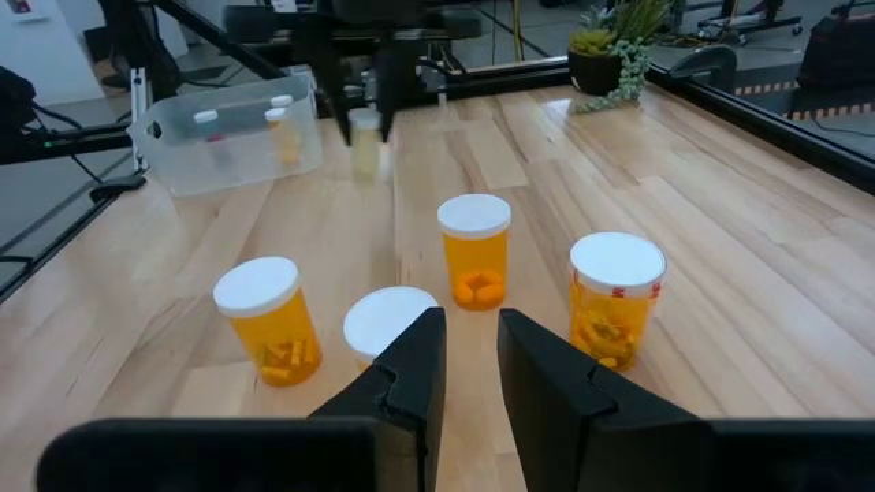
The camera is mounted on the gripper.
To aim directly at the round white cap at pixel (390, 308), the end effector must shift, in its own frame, down.
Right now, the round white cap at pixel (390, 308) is 101 millimetres from the gripper tips.
